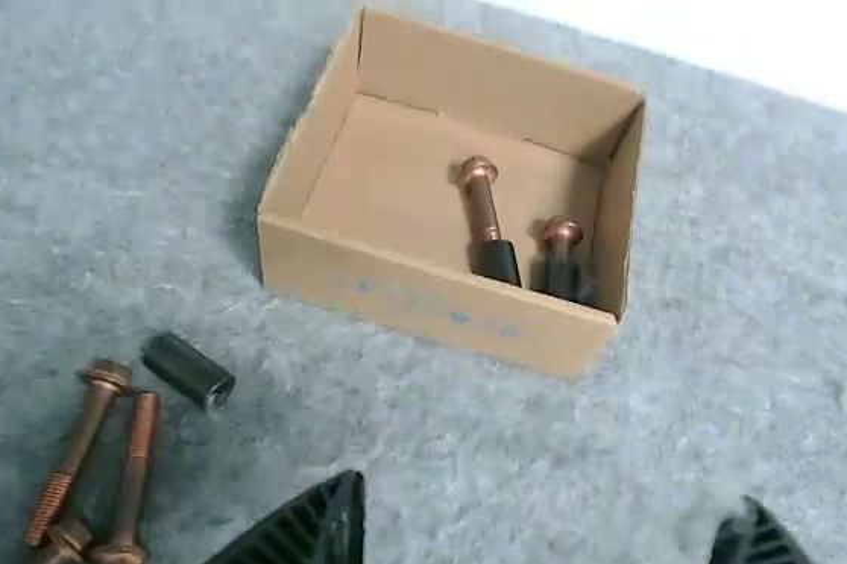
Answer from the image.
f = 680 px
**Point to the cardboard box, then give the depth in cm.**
(x=415, y=293), 29.1 cm

